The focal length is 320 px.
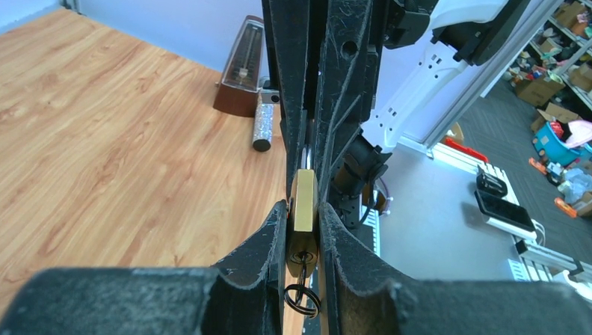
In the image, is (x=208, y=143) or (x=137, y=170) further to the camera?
(x=208, y=143)

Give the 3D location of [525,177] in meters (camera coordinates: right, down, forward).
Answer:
(2.045, 0.090, 2.778)

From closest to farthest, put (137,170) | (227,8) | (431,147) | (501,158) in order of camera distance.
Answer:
(137,170)
(227,8)
(431,147)
(501,158)

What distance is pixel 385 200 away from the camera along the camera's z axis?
70.0 cm

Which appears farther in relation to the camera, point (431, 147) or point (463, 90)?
point (431, 147)

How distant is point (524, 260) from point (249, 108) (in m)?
0.735

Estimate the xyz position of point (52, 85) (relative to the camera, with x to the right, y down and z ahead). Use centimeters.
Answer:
(-45.2, -15.2, 61.1)

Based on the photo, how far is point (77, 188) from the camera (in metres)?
0.494

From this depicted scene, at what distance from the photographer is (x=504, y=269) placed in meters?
0.693

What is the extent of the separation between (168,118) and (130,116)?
68 mm

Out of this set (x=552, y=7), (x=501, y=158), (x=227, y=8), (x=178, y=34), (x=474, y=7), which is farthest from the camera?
(x=501, y=158)

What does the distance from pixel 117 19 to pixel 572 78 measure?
5059mm

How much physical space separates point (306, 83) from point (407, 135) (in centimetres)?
80.7

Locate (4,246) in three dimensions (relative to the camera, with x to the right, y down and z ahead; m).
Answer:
(-0.364, 0.099, 0.413)

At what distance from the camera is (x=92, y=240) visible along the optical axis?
1.485 feet

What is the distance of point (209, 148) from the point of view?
641 millimetres

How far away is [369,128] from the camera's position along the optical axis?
57.4 cm

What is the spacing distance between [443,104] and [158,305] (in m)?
0.913

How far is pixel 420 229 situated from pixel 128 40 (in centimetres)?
80.8

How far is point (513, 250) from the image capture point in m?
0.748

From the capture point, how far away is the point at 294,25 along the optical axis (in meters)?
0.162

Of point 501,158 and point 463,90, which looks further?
point 501,158

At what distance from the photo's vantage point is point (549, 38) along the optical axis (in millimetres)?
4291
